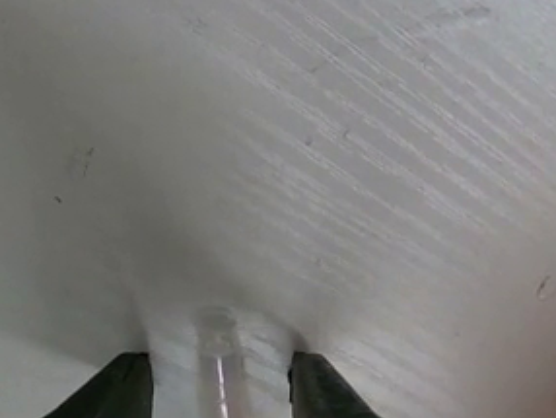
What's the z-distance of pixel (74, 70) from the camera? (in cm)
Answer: Roughly 12.3 centimetres from the viewpoint.
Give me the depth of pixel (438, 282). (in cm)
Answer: Looks like 14.2 centimetres.
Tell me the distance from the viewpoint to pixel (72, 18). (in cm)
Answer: Roughly 12.0 centimetres from the viewpoint.
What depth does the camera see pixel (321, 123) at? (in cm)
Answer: Somewhere near 12.9 centimetres.
